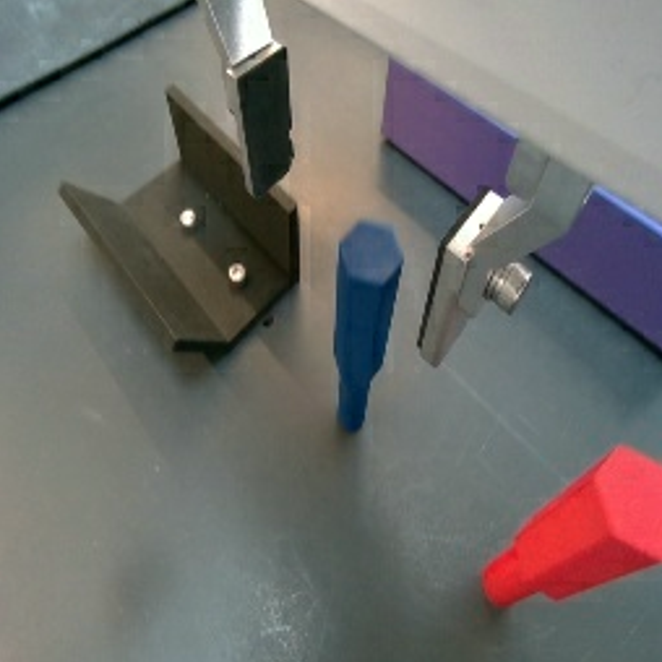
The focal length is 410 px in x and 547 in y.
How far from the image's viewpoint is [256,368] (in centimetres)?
23.4

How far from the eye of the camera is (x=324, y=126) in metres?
0.327

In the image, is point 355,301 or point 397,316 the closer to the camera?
point 355,301

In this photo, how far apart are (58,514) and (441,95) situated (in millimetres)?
285

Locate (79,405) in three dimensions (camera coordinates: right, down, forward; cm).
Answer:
(-13.9, 3.1, 22.1)

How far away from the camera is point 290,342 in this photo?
0.794 feet

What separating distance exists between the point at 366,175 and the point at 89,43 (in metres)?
0.269

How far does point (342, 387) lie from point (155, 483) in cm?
10.3

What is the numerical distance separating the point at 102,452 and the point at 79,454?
0.012 m

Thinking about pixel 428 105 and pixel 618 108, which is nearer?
pixel 618 108

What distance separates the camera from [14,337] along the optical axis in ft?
0.779

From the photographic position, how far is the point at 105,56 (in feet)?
1.189

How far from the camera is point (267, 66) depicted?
0.145m

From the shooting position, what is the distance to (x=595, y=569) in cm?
11.7

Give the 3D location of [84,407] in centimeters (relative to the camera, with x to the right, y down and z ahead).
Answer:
(-13.6, 3.2, 22.1)

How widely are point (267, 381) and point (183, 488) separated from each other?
60mm

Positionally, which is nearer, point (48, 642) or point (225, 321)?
point (48, 642)

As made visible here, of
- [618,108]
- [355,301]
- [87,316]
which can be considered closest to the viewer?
[618,108]

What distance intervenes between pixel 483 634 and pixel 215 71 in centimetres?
36.6

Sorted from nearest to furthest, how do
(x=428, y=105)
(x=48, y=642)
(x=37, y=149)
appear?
(x=48, y=642)
(x=428, y=105)
(x=37, y=149)

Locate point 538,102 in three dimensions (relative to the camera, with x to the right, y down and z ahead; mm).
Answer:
(33, -27, 64)

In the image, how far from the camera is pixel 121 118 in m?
0.326

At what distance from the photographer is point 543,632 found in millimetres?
183
